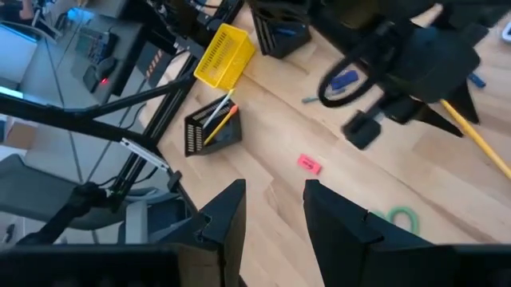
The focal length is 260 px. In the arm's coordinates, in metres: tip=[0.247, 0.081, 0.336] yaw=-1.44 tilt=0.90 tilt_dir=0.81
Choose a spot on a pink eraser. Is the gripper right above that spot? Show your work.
Pink eraser: pixel (307, 163)
Going straight down, the gripper lands at: (411, 215)
Gap right in the picture ≈ -0.156 m
Gap up in the picture ≈ 0.096 m
Picture right, in the arm's axes = (cos(yaw), sin(yaw)) = (cos(-1.44), sin(-1.44)) = (0.130, -0.991)
Picture up, in the arm's axes = (-sin(yaw), cos(yaw)) = (0.991, 0.130)
Move = gap right · picture right + gap up · picture up = -0.156 · (0.130, -0.991) + 0.096 · (0.991, 0.130) = (0.075, 0.167) m
Goal = tip + move = (0.247, 0.081) + (0.075, 0.167) = (0.322, 0.248) m
Distance to move = √(0.075² + 0.167²) = 0.183 m
Lined up (within 0.02 m)? 0.183 ≥ 0.02, so no
